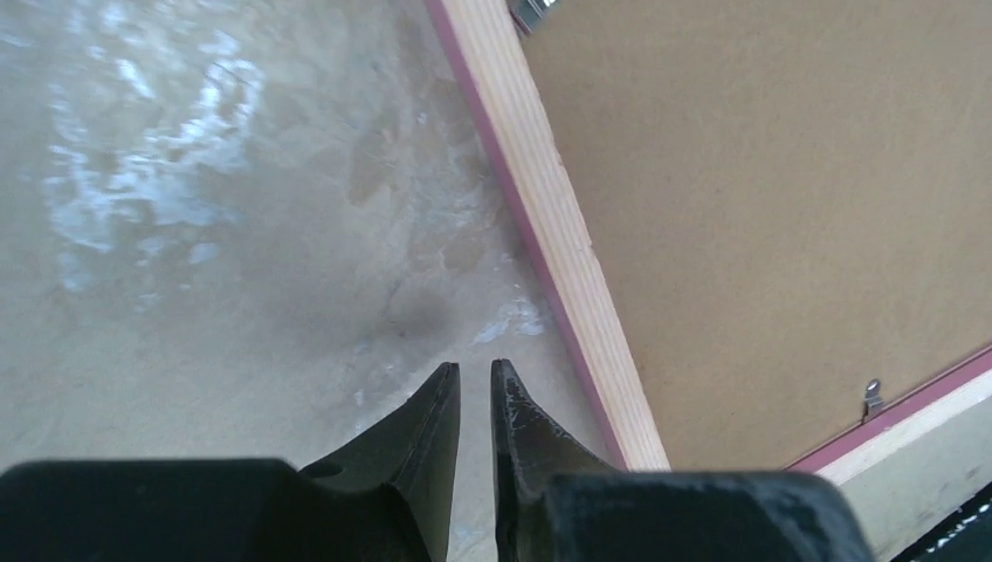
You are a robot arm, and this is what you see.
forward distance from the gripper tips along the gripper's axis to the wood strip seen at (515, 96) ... 5.2 centimeters
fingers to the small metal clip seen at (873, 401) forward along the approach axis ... 3.7 centimeters
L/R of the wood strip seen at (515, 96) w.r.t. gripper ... right
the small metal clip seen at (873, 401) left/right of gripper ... right
